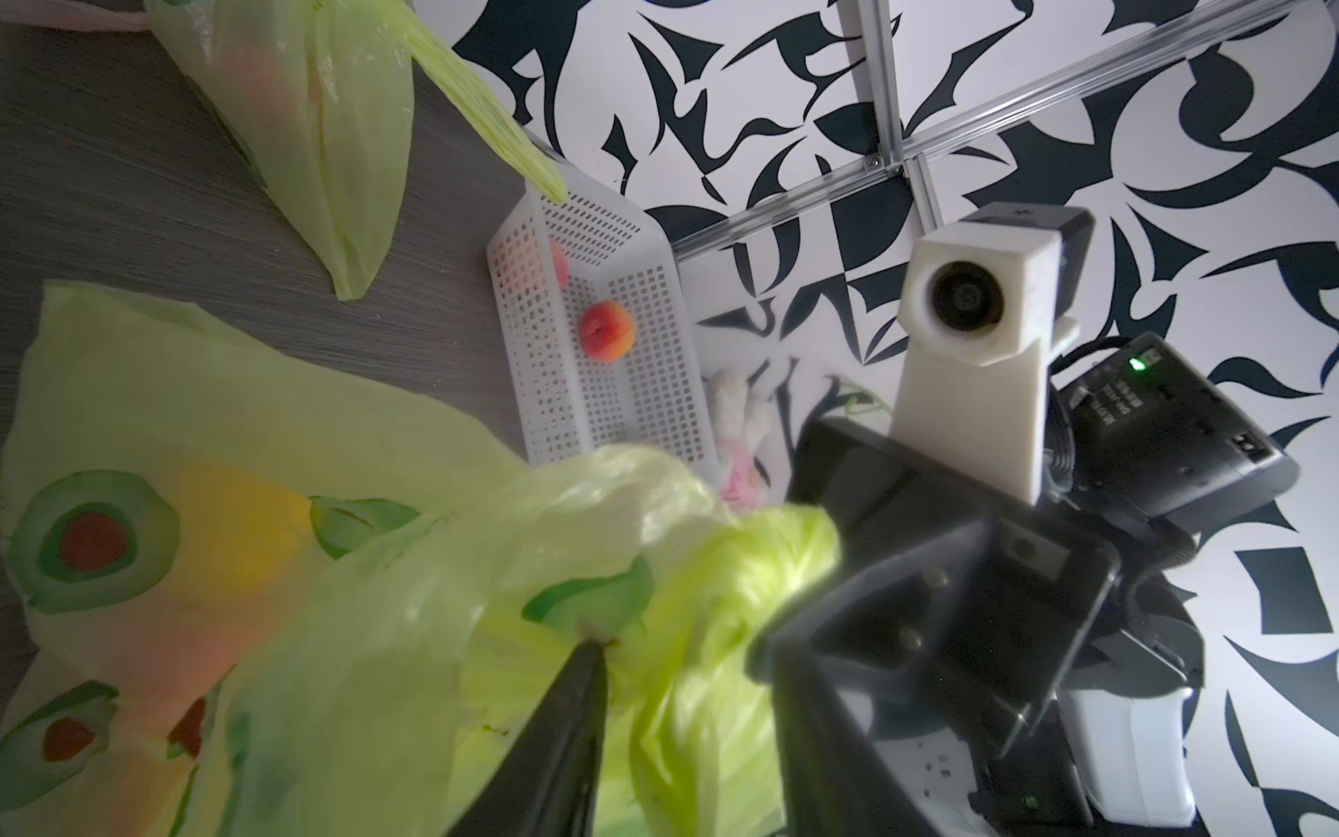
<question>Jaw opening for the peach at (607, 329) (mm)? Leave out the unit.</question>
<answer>66</answer>
